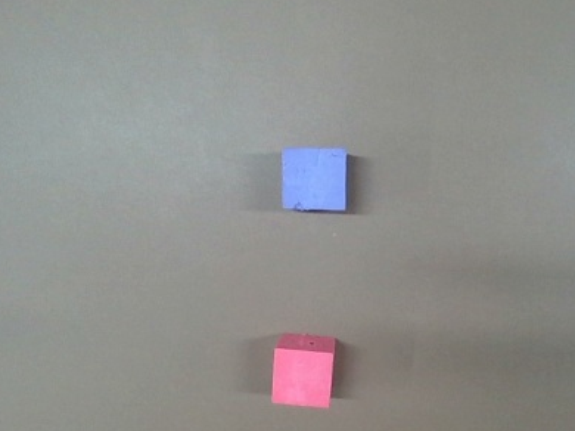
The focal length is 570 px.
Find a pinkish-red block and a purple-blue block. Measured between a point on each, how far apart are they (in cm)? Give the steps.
Pinkish-red block: pixel (304, 368), depth ≈ 58.1 cm
Purple-blue block: pixel (316, 183), depth ≈ 55.2 cm
Offset across the image ≈ 18.3 cm
Depth offset = 58.1 − 55.2 = 2.9 cm
Distance = √(offset across the image² + depth offset²) = √(18.3² + 2.9²) = 18.5 cm
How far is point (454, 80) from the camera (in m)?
0.59
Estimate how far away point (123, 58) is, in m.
0.59
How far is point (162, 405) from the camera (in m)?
0.65
